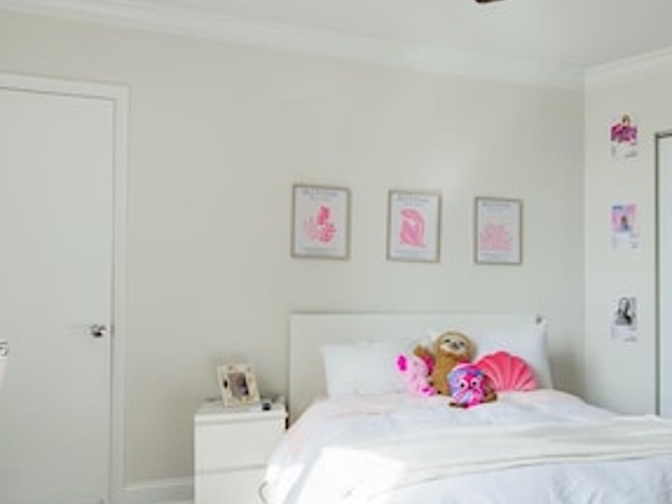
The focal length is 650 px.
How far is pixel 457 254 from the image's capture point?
12.9 feet

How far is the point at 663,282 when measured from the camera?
12.1ft

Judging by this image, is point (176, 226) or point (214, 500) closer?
point (214, 500)

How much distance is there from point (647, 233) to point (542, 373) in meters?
1.19

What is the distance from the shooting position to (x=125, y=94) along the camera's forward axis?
12.1 feet

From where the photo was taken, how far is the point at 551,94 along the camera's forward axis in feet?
13.6

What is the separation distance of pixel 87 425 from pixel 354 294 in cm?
152

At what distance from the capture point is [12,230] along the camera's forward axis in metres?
3.50

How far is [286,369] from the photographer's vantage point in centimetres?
361

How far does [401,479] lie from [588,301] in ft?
9.29

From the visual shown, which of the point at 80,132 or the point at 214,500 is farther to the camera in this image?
the point at 80,132

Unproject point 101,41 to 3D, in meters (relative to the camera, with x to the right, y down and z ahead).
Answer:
(-1.11, -1.01, 3.71)

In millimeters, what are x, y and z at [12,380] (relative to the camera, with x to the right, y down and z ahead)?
(-1509, 651, 3391)

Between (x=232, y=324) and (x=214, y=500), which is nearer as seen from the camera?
(x=214, y=500)

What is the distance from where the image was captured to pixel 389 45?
3959mm

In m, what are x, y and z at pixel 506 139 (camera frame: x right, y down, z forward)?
(1.10, -0.69, 4.07)

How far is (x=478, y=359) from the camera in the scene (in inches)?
129

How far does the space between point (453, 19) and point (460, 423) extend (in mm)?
2273

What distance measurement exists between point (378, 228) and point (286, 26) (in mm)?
1171

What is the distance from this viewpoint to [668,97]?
3767 millimetres

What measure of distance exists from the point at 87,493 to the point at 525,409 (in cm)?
223
